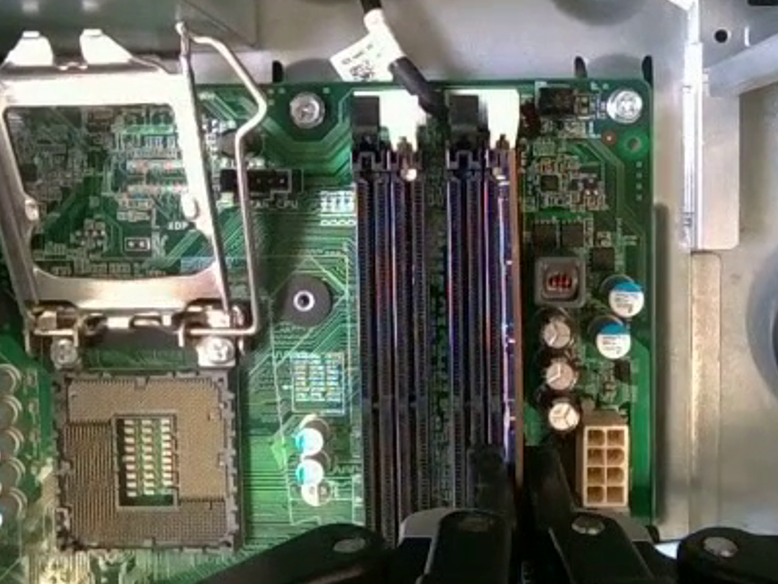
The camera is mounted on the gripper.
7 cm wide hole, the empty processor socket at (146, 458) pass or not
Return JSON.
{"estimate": true}
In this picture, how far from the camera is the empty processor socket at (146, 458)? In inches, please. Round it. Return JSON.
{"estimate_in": 7}
